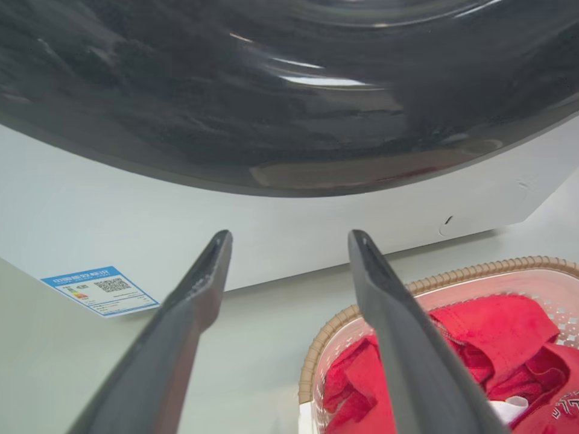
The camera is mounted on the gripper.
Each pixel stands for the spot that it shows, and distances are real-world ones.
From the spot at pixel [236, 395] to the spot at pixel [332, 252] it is 18.6 centimetres.
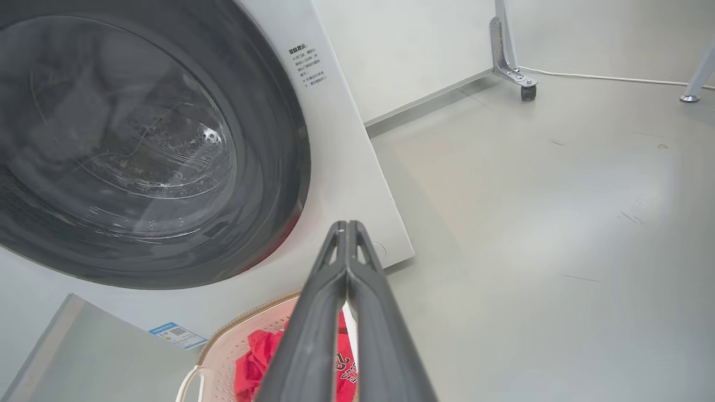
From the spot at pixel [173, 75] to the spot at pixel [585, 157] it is 85.5 centimetres.
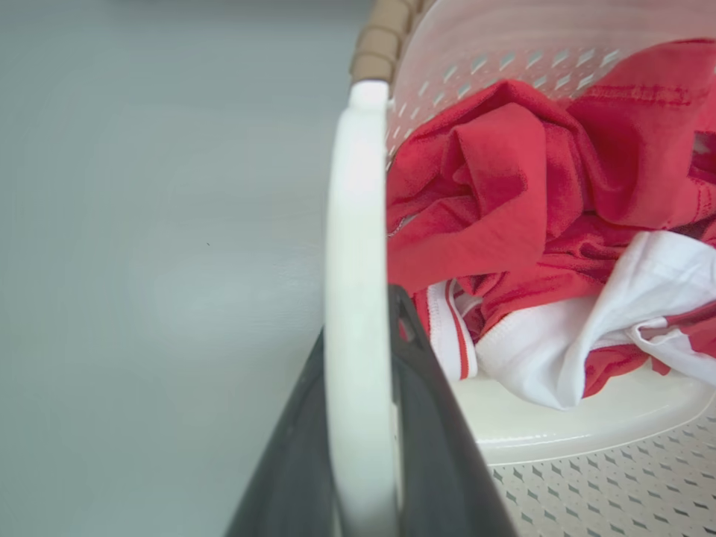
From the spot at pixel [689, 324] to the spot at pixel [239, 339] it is 24.3 centimetres.
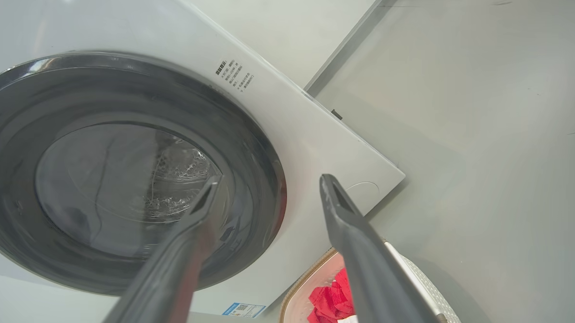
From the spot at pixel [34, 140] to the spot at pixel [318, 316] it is 55.9 centimetres.
